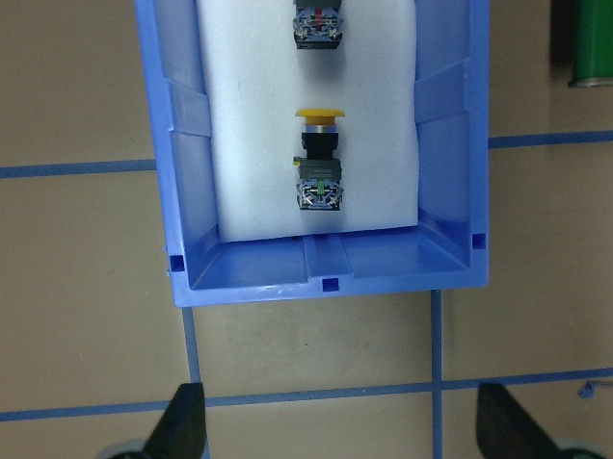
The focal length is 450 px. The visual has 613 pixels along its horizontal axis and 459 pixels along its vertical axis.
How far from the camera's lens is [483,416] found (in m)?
0.140

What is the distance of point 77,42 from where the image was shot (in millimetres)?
380

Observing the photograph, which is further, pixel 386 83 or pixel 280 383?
pixel 280 383

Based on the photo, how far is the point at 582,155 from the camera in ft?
1.351

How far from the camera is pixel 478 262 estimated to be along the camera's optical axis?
280mm

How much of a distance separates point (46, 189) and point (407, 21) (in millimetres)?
342

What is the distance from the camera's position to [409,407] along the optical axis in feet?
1.493

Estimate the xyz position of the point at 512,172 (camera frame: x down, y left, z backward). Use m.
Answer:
(-0.053, -0.191, -0.413)

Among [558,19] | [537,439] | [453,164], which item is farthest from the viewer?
[558,19]

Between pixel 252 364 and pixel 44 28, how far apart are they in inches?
13.84

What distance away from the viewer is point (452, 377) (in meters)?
0.451

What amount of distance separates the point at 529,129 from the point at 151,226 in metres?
0.357

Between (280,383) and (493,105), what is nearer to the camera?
(493,105)

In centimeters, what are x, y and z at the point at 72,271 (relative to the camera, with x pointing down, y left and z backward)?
(4.0, 21.8, -41.8)

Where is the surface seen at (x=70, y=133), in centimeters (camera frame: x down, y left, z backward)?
(-8.5, 20.7, -39.4)

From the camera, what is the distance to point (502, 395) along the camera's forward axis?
0.436 feet

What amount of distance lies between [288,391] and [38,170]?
1.023 ft

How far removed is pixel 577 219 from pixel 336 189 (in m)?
0.248

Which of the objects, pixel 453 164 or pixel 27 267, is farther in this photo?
pixel 27 267

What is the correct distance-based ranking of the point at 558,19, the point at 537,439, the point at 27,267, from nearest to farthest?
the point at 537,439 → the point at 558,19 → the point at 27,267

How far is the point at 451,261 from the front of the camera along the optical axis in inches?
11.84

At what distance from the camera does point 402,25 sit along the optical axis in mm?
354

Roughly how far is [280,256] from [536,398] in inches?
12.66
